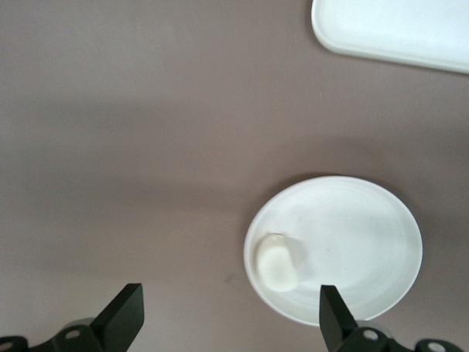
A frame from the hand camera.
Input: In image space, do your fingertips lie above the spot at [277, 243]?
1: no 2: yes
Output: 1
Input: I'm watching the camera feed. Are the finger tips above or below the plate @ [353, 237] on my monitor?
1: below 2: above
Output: 1
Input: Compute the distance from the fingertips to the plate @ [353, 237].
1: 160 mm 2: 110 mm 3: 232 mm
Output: 3
